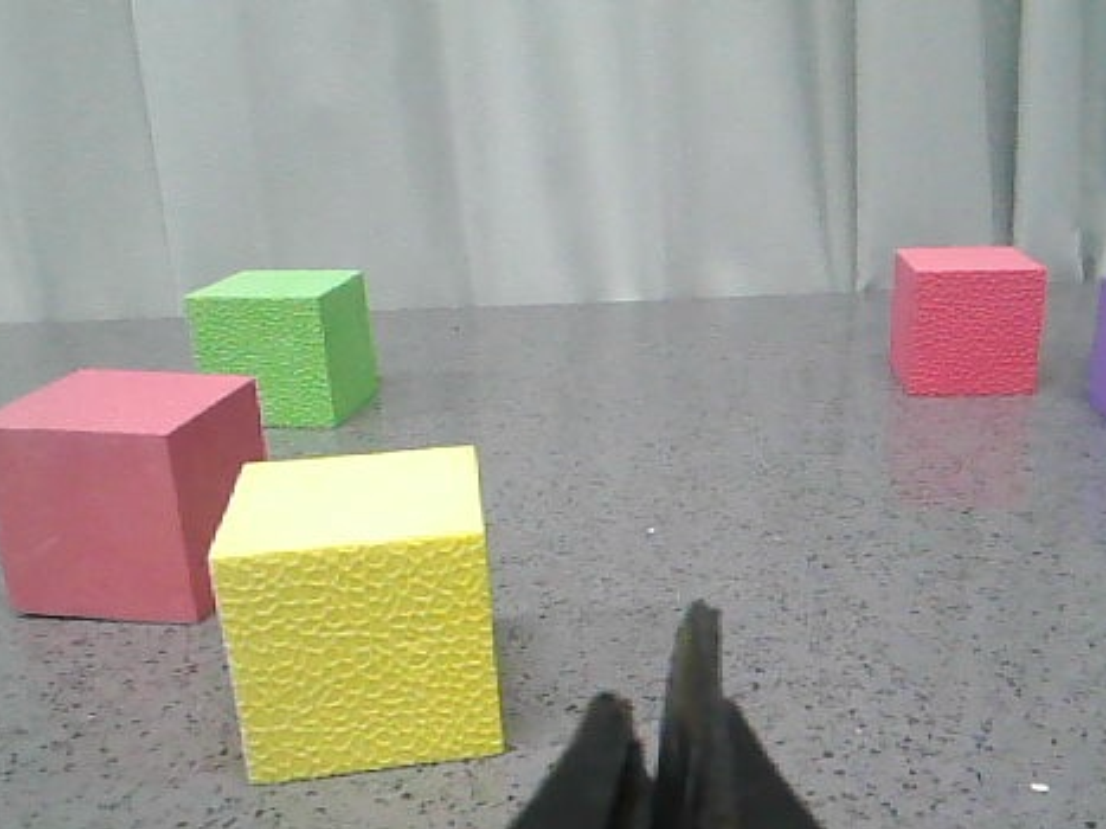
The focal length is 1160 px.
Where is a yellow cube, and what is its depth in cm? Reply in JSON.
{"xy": [349, 562], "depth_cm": 26.0}
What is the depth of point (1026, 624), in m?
0.34
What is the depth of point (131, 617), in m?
0.35
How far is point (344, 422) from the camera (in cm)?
53.9
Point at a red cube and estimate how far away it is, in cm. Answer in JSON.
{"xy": [107, 467], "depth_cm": 33.5}
